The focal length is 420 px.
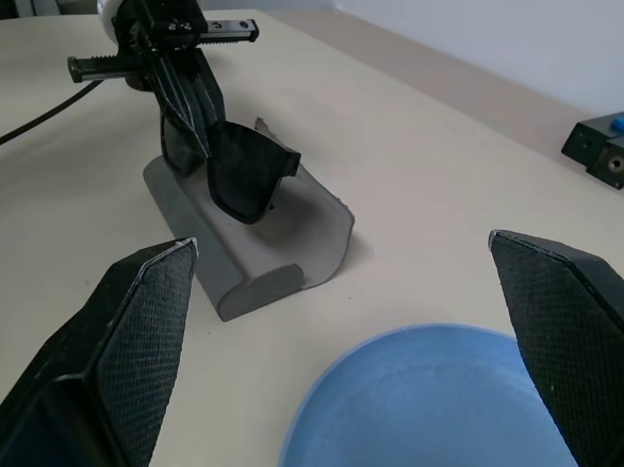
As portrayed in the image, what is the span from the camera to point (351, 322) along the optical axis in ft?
0.893

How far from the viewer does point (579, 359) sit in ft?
0.233

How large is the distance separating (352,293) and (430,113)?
1.149 ft

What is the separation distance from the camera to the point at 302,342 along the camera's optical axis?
256mm

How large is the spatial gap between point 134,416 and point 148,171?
28.3cm

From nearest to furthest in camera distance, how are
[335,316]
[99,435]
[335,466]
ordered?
[99,435] < [335,466] < [335,316]

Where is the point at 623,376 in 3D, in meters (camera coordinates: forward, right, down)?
(0.062, 0.046, 0.021)

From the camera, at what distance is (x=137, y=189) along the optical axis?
0.342 meters

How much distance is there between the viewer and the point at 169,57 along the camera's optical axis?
0.824 ft

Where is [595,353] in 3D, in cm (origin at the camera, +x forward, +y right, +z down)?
(6.7, 4.5, 1.9)

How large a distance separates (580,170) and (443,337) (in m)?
0.338

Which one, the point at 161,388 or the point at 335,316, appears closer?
the point at 161,388

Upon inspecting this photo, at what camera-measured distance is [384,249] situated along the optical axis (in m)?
0.327

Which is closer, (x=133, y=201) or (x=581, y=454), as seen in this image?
(x=581, y=454)

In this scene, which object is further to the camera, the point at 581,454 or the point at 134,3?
the point at 134,3

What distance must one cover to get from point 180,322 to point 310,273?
0.205m

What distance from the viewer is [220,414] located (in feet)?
0.710

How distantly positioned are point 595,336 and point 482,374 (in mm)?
192

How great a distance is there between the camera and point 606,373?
6.5 centimetres

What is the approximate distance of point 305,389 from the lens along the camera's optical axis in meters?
0.234

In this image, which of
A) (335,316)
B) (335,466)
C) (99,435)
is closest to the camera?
(99,435)

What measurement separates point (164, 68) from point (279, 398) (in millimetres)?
204

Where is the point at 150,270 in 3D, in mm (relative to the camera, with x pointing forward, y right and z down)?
(75, -29, 7)
